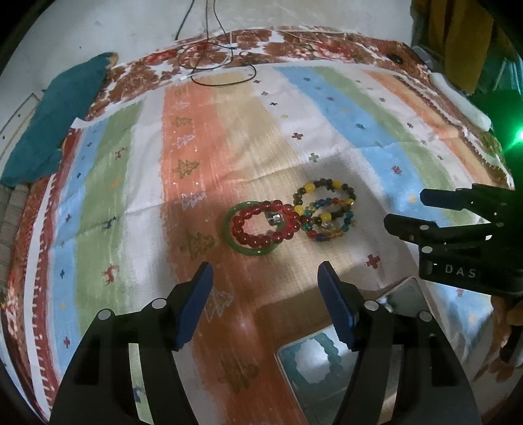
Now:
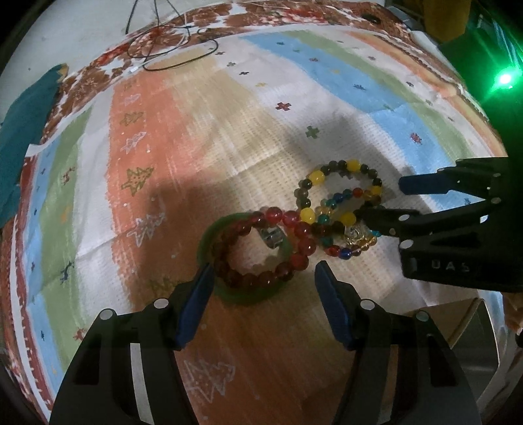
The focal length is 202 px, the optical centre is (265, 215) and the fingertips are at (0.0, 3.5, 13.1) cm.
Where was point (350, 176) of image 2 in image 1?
[333, 190]
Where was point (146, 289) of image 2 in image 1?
[183, 238]
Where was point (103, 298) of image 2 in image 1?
[145, 241]
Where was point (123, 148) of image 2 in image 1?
[175, 143]
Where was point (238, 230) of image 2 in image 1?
[252, 211]
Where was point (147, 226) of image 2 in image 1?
[191, 199]
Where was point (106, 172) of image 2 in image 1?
[159, 157]
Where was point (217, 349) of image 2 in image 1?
[224, 282]
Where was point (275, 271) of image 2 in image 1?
[271, 237]
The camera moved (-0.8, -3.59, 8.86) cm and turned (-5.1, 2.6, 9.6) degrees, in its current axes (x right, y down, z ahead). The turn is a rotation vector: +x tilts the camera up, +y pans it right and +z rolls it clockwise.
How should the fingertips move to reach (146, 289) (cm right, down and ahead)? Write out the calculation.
Match in image 1: (183, 238)
Lens distortion: too large to triangulate
Depth by eye ≈ 13.5 cm
Right of the camera ≈ -9.6 cm
Down from the camera ≈ 6.0 cm
From the fingertips = (right, down, depth) − fingertips = (-9.6, 6.0, 13.5) − (0.0, 3.5, 13.1) = (-9.6, 2.5, 0.4) cm
Is that point where the fingertips would close? no
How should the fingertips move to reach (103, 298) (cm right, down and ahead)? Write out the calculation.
Match in image 1: (145, 241)
Lens distortion: too large to triangulate
Depth by eye ≈ 13.0 cm
Right of the camera ≈ -15.0 cm
Down from the camera ≈ 7.7 cm
From the fingertips = (right, down, depth) − fingertips = (-15.0, 7.7, 13.0) − (0.0, 3.5, 13.1) = (-15.0, 4.2, -0.1) cm
Is that point where the fingertips would close? no
